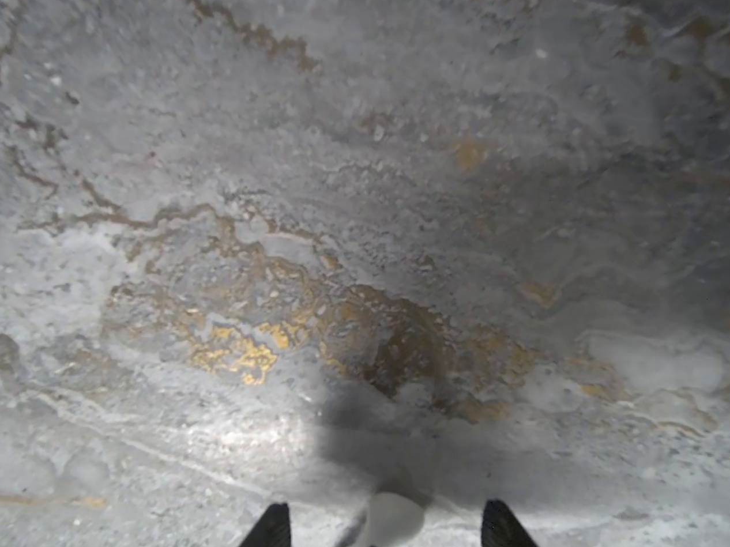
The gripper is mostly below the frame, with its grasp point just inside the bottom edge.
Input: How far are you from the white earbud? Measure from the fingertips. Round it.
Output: 2 cm
